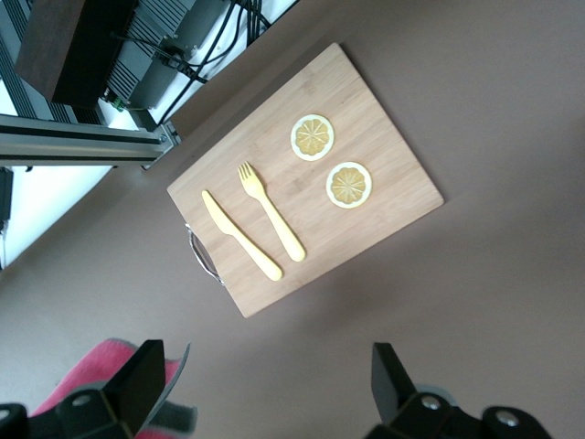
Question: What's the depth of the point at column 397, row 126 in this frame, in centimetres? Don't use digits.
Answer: forty-four centimetres

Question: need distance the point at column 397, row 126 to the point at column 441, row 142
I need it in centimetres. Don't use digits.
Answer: six centimetres

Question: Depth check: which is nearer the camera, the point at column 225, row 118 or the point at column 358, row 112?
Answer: the point at column 358, row 112

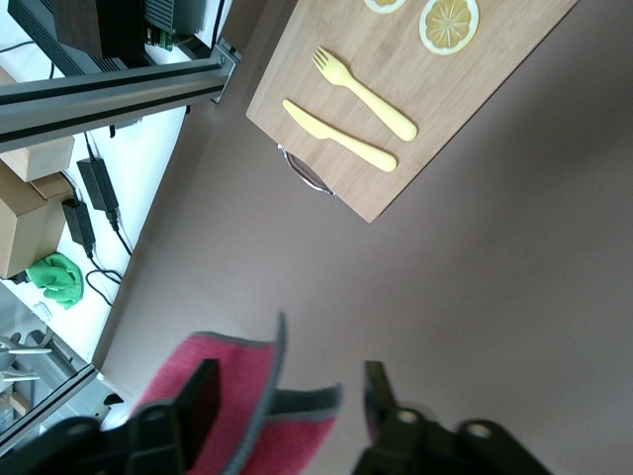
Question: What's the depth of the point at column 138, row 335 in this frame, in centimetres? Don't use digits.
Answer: one hundred three centimetres

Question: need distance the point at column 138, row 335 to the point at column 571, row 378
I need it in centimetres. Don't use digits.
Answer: ninety-eight centimetres

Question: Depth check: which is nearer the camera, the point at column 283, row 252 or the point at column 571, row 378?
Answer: the point at column 571, row 378

